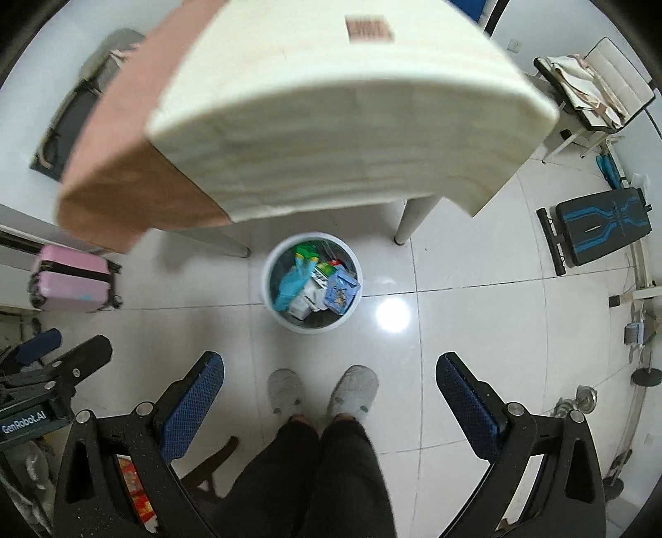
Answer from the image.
please estimate depth for the point at (400, 182)
Answer:
It's roughly 365 mm from the lens.
Depth of the point at (156, 302) from the viewer?
Answer:
The point at (156, 302) sits about 977 mm away.
How far into the scene is the point at (232, 306), counting from the camera?
Answer:
Close to 933 mm.
